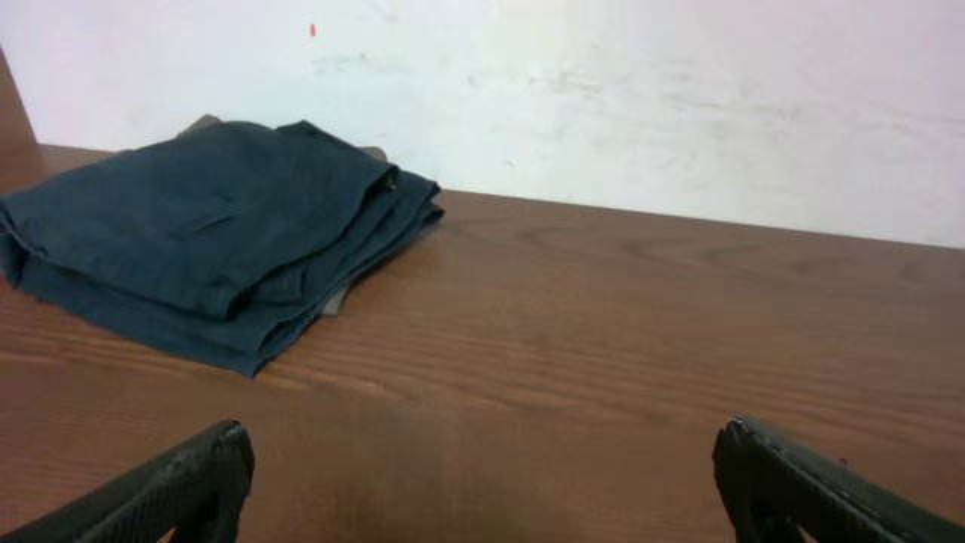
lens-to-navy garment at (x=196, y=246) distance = 37.0 cm.
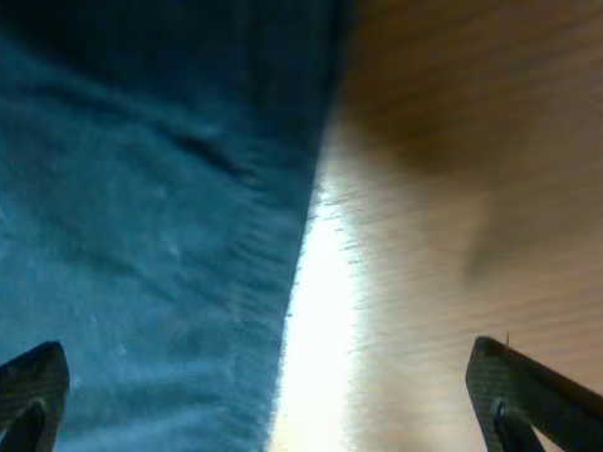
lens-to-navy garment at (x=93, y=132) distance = 9.4 cm.
